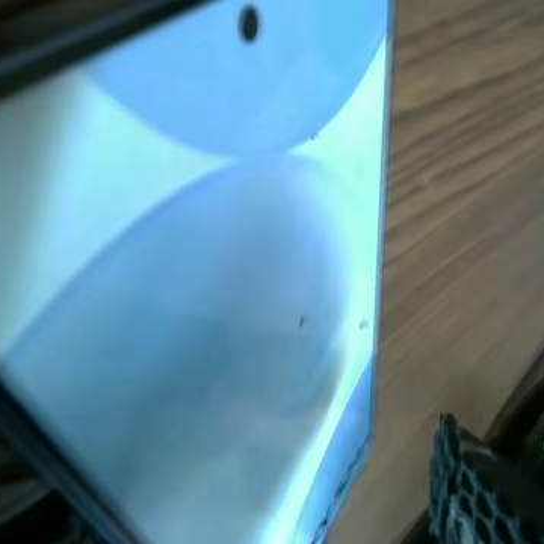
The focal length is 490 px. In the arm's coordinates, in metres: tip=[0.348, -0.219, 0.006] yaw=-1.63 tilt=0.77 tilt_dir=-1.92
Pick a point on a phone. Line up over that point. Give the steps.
Phone: at (114, 236)
Where the gripper would land: (264, 411)
Gap right in the picture ≈ -0.020 m
Gap up in the picture ≈ 0.052 m
Picture right, in the arm's axes = (cos(yaw), sin(yaw)) = (cos(-1.63), sin(-1.63)) = (-0.059, -0.998)
Picture up, in the arm's axes = (-sin(yaw), cos(yaw)) = (0.998, -0.059)
Move = gap right × picture right + gap up × picture up = -0.020 × (-0.059, -0.998) + 0.052 × (0.998, -0.059) = (0.053, 0.017) m
Goal = tip + move = (0.348, -0.219) + (0.053, 0.017) = (0.401, -0.202) m
Length of the move = √(0.053² + 0.017²) = 0.056 m
Lined up before the move (within 0.02 m)? 0.056 ≥ 0.02, so no
